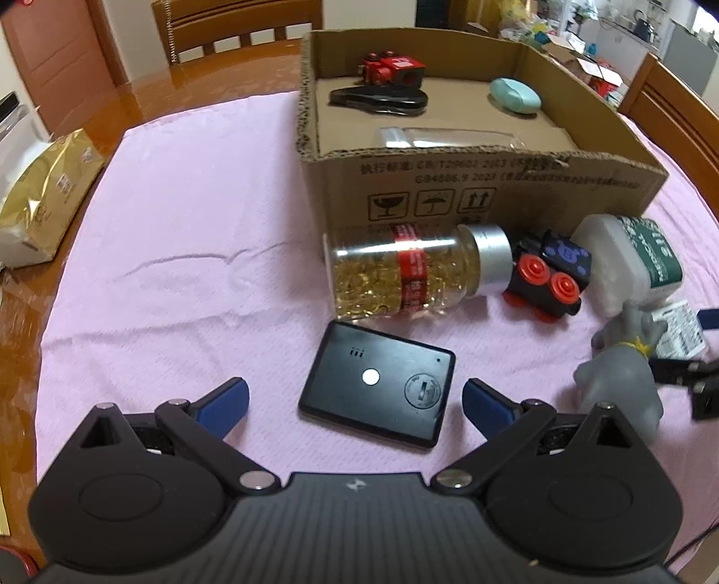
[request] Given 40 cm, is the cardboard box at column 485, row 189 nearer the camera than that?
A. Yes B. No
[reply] A. Yes
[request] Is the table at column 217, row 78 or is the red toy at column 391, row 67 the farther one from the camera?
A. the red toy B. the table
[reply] B. the table
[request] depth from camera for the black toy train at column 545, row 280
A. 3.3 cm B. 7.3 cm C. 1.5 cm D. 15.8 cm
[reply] D. 15.8 cm
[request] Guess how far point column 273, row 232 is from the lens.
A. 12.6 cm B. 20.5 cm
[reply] B. 20.5 cm
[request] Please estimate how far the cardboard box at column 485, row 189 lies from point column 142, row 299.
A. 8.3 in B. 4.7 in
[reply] A. 8.3 in
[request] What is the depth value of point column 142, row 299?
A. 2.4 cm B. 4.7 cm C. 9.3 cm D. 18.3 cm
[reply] D. 18.3 cm
